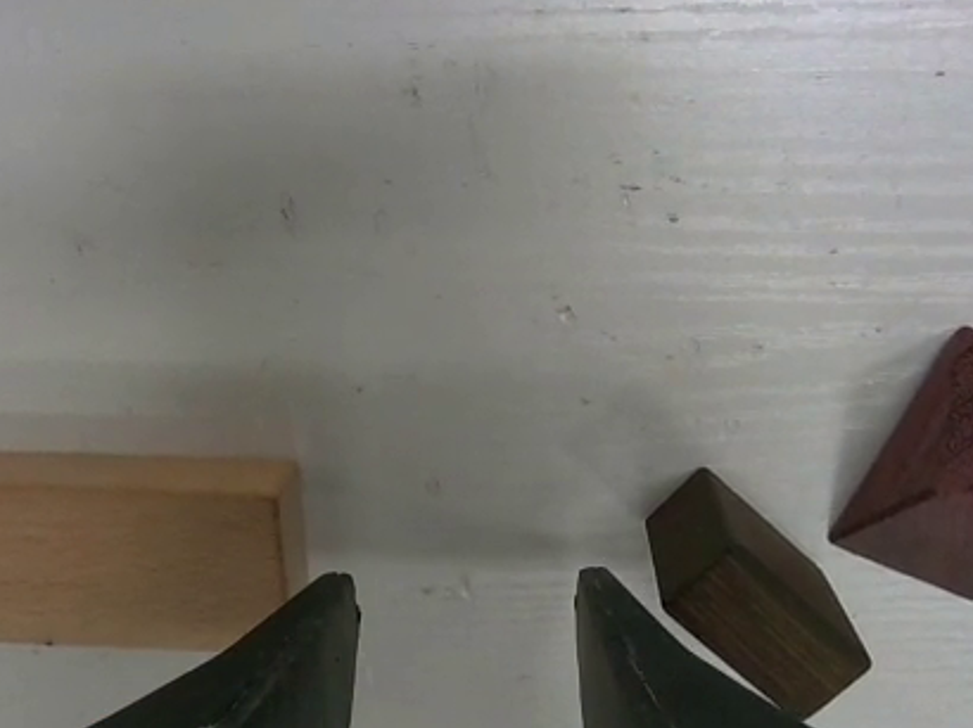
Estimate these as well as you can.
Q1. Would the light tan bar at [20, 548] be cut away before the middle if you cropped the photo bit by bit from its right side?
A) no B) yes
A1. A

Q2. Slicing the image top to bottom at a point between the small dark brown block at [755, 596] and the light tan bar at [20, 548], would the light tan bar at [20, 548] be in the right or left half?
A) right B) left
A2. B

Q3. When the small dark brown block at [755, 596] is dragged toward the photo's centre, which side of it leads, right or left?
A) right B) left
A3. B

